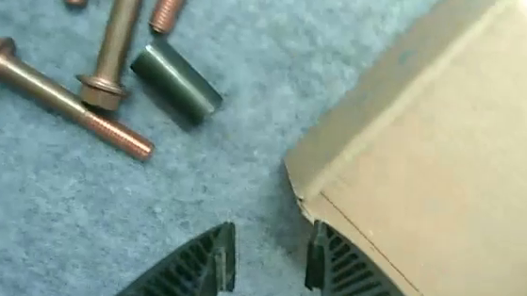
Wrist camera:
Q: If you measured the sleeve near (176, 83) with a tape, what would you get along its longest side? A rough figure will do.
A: Somewhere around 0.03 m.
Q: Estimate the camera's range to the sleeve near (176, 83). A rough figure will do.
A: It's about 0.16 m away.
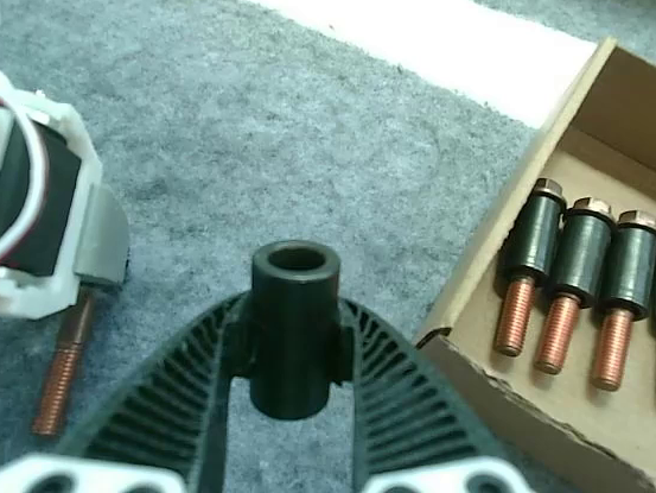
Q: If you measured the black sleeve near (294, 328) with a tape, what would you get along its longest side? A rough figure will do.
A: Somewhere around 0.04 m.
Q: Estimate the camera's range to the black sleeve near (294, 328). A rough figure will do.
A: It's about 0.11 m away.
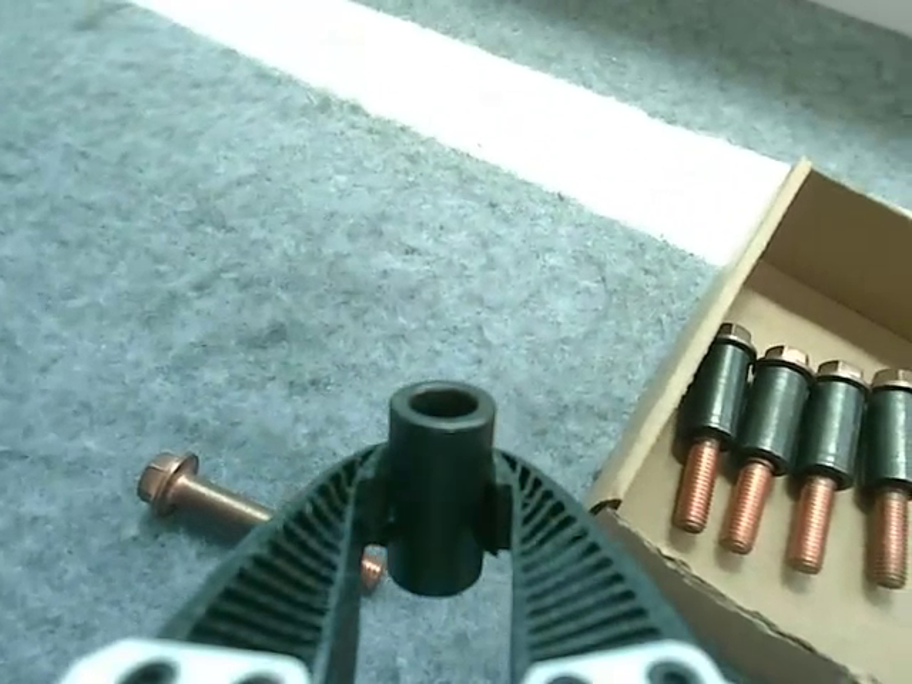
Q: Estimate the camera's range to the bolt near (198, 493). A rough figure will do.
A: It's about 0.19 m away.
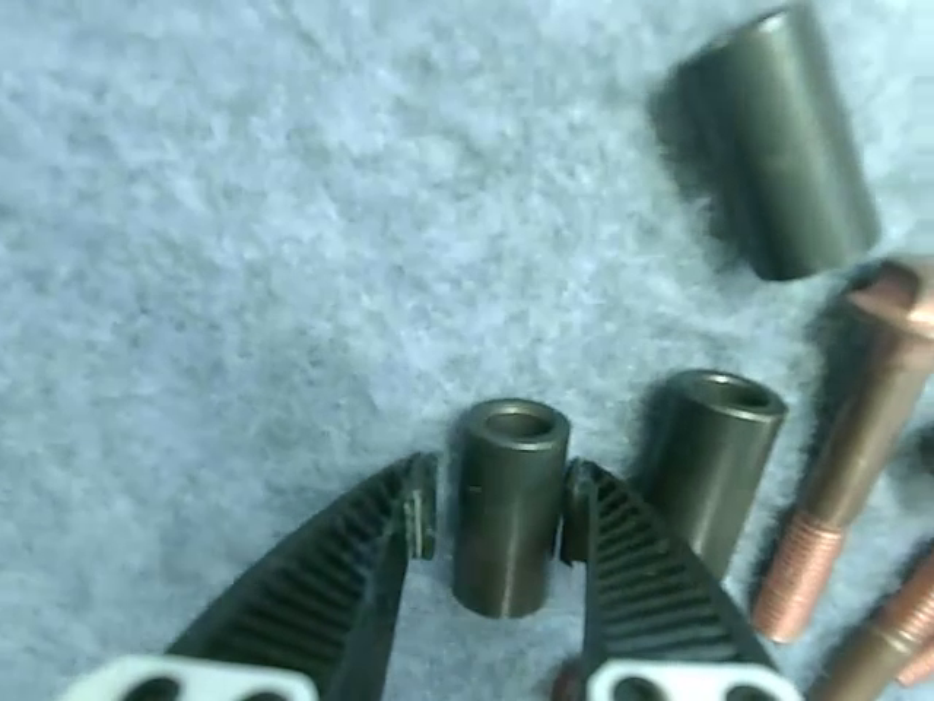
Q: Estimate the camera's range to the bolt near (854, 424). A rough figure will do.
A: It's about 0.11 m away.
